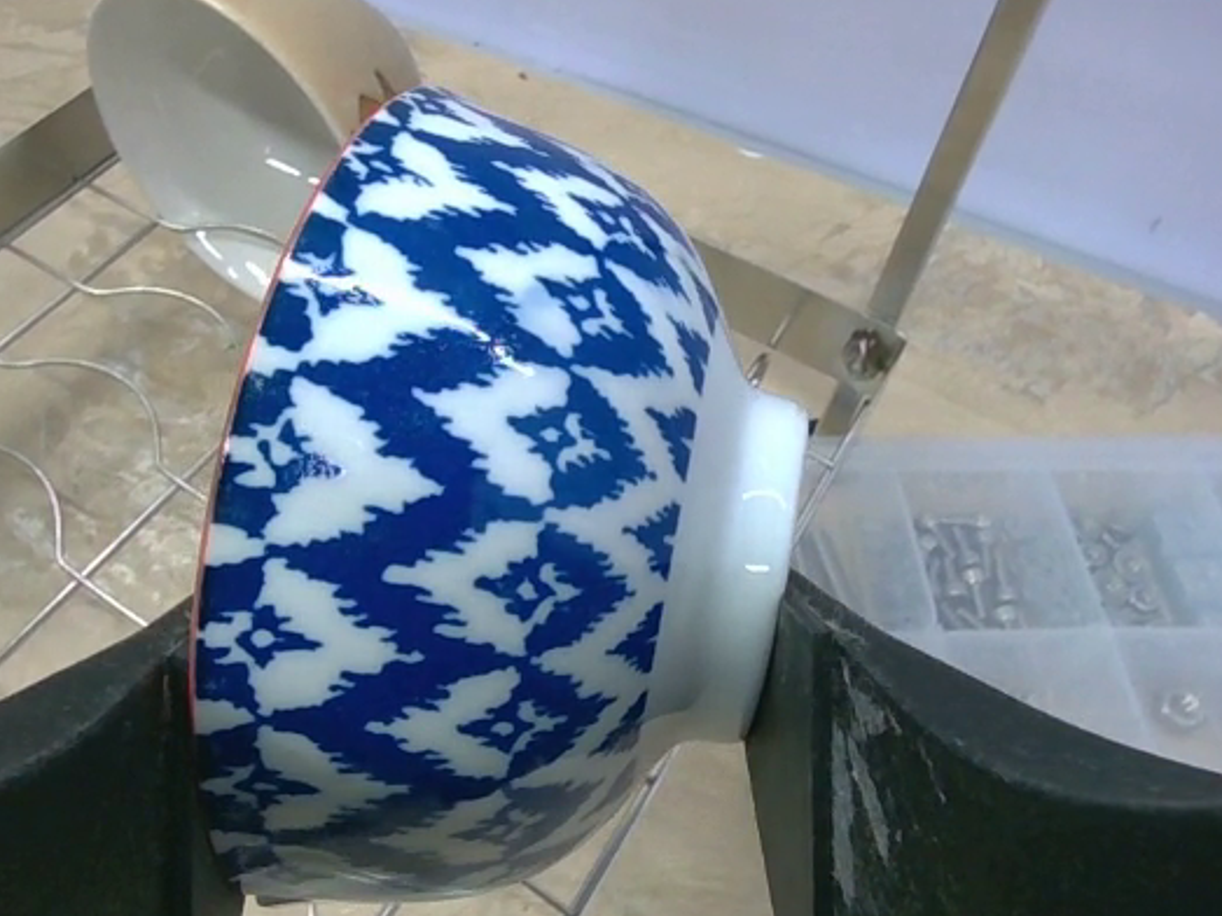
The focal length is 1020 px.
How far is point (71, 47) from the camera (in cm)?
48.5
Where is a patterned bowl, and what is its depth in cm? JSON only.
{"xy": [510, 463], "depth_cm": 9.8}
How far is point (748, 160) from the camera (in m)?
0.46
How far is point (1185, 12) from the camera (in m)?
0.37
